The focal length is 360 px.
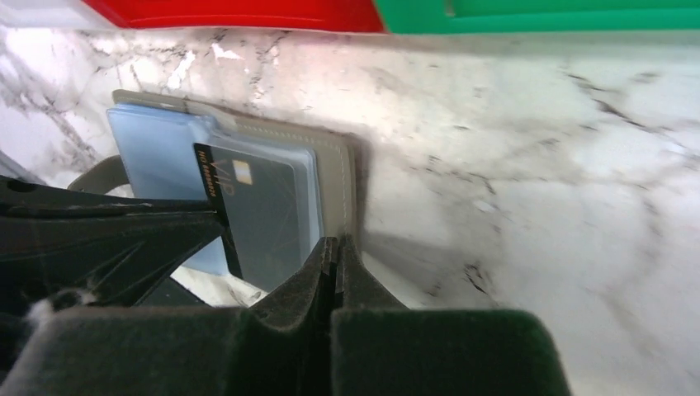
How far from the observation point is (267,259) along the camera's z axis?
18.4 cm

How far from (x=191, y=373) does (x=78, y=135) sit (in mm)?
323

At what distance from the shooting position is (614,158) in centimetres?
9.7

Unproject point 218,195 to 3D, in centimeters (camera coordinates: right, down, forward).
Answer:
(-6.6, -0.2, 17.7)

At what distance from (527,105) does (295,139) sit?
0.086 m

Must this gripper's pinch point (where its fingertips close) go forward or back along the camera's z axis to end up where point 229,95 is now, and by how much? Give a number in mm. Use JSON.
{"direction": "forward", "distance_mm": 20}

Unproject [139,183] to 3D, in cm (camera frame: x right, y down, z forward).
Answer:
(-12.0, -0.9, 20.0)

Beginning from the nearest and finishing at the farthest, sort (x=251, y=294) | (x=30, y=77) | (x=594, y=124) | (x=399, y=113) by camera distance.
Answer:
(x=594, y=124) → (x=399, y=113) → (x=251, y=294) → (x=30, y=77)

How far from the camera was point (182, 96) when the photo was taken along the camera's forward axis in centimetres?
18.8

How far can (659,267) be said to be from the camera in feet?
0.327

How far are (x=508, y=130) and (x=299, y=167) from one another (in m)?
0.079

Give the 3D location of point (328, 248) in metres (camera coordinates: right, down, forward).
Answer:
(-0.008, 0.017, 0.127)

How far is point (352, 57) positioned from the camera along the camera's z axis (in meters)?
0.128

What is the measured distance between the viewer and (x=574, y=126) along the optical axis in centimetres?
9.9

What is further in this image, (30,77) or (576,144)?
(30,77)

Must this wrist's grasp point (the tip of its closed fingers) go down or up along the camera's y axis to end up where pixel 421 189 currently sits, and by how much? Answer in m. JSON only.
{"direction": "up", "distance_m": 0.023}

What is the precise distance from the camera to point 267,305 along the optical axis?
7.9 centimetres

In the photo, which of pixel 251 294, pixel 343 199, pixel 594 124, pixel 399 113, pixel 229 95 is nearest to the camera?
pixel 594 124

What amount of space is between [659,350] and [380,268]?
3.75 inches

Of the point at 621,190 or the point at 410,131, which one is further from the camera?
the point at 410,131

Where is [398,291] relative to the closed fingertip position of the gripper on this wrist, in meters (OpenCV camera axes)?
(0.025, 0.021, 0.005)

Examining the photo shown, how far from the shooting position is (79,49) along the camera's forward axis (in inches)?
9.02

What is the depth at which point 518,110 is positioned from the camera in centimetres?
10.5

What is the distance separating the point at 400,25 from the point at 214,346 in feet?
0.249

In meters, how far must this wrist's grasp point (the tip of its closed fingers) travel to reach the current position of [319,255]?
0.031
